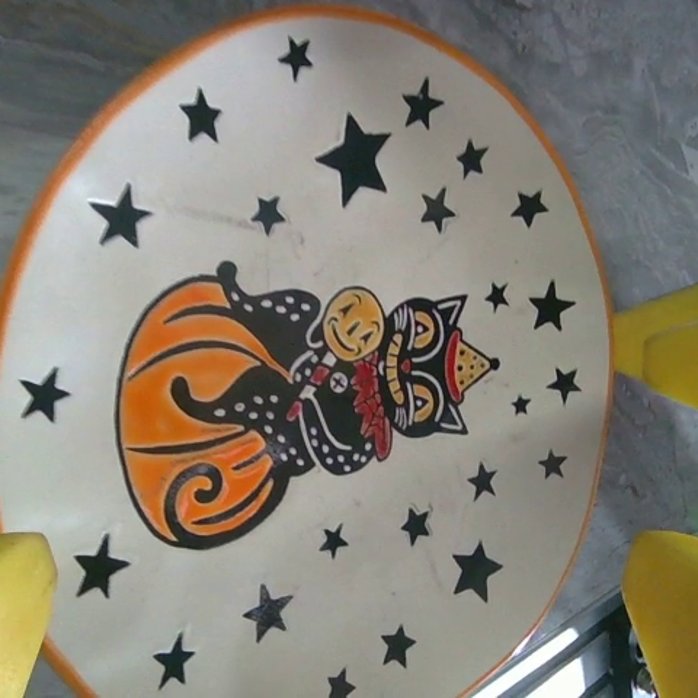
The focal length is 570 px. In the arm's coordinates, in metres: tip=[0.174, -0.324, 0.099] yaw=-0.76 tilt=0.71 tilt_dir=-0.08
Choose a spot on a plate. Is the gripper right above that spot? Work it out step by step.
Plate: at (295, 403)
Spot straight below the gripper: (189, 474)
Offset right in the picture ~ 0.034 m
Offset up in the picture ~ 0.017 m
Picture right, in the arm's axes = (cos(yaw), sin(yaw)) = (cos(-0.76), sin(-0.76)) = (0.725, -0.689)
Picture up, in the arm's axes = (-sin(yaw), cos(yaw)) = (0.689, 0.725)
Move = offset right * picture right + offset up * picture up = 0.034 * (0.725, -0.689) + 0.017 * (0.689, 0.725) = (0.036, -0.011) m
New position = tip + move = (0.174, -0.324) + (0.036, -0.011) = (0.210, -0.335) m
Length of the move = sqrt(0.036**2 + (-0.011)**2) = 0.038 m
Lined up (within 0.02 m)? 0.038 >= 0.02, so no
